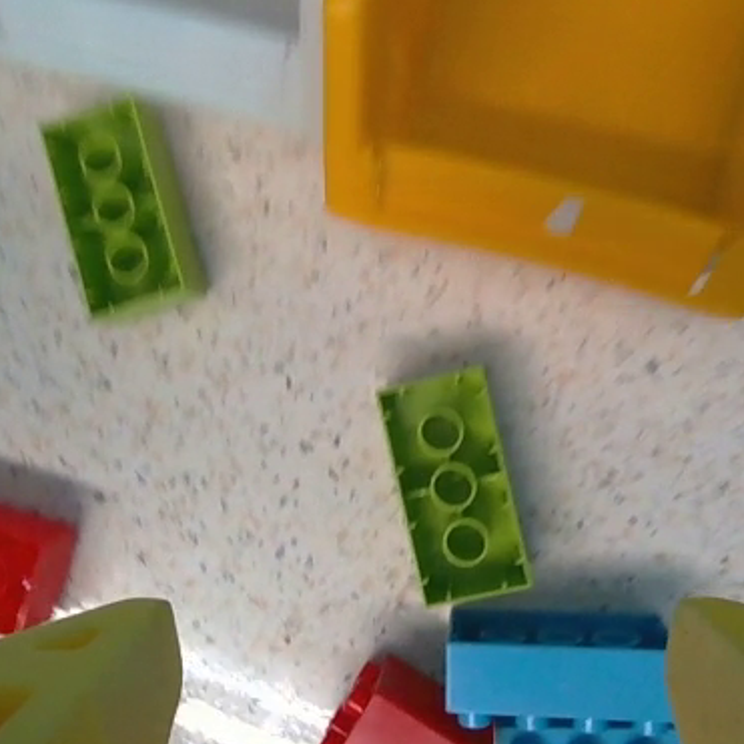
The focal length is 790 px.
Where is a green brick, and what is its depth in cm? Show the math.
Location: (440, 422)
Edges: (430, 379), (479, 596)
Size in pixels = √((479 - 430)² + (596 - 379)²) = 222 px
Physical size ≈ 6.3 cm
Depth = focal length × physical size / size in pixels = 790 × 6.3 / 222 = 22.4 cm
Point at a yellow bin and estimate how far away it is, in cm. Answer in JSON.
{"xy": [604, 65], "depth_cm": 24.4}
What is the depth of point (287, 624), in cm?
24.7
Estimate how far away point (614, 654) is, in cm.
20.8
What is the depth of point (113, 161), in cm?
24.2
